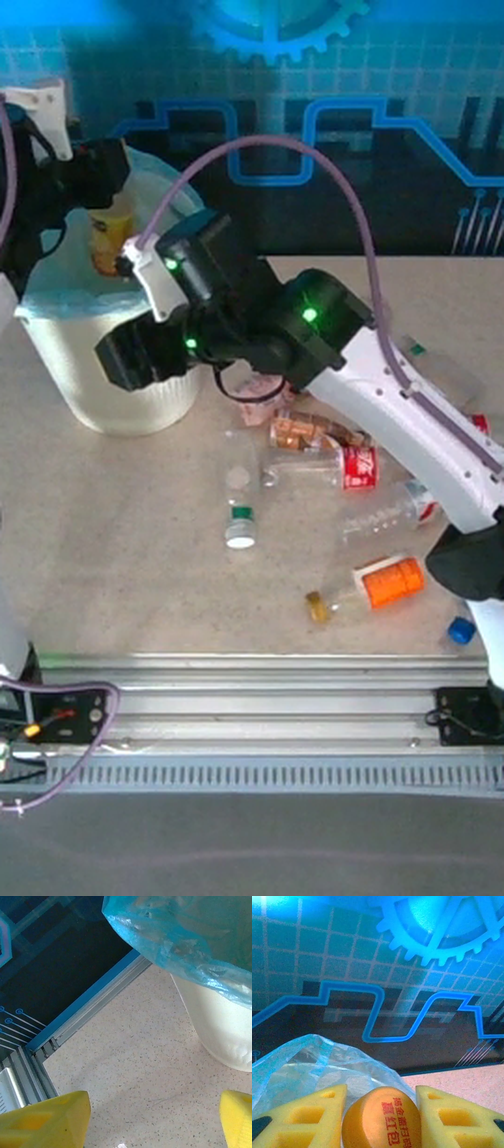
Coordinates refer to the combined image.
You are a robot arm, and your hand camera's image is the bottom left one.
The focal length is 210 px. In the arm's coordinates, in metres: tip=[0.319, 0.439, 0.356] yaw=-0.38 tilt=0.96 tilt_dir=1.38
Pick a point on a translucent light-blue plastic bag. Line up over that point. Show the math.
Translucent light-blue plastic bag: at (191, 943)
Going straight down, the gripper lands at: (202, 1122)
Gap right in the image ≈ 0.026 m (as if seen from straight overhead; perspective puts the point's pixel left of the landing spot)
Gap up in the image ≈ 0.113 m
Image right, in the arm's axes = (cos(yaw), sin(yaw)) = (cos(-0.38), sin(-0.38)) = (0.929, -0.371)
Image up, in the arm's axes = (-sin(yaw), cos(yaw)) = (0.371, 0.929)
Move = gap right × image right + gap up × image up = 0.026 × (0.929, -0.371) + 0.113 × (0.371, 0.929) = (0.066, 0.095) m
Goal = tip + move = (0.319, 0.439) + (0.066, 0.095) = (0.385, 0.534) m
Distance to move = √(0.066² + 0.095²) = 0.116 m
Lined up before moving (within 0.02 m)? 0.116 ≥ 0.02, so no
